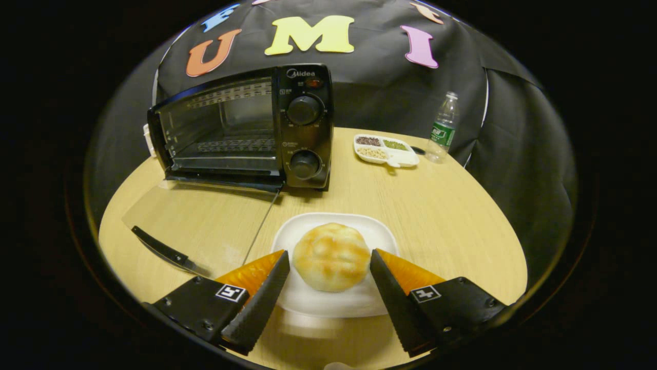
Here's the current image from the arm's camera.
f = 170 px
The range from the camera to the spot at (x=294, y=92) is 149 millimeters.
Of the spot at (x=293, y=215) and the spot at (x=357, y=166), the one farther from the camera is the spot at (x=357, y=166).
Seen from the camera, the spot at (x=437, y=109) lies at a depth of 525 millimeters.
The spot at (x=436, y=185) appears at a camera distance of 291 millimeters.
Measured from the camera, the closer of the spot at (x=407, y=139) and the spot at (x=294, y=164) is the spot at (x=294, y=164).
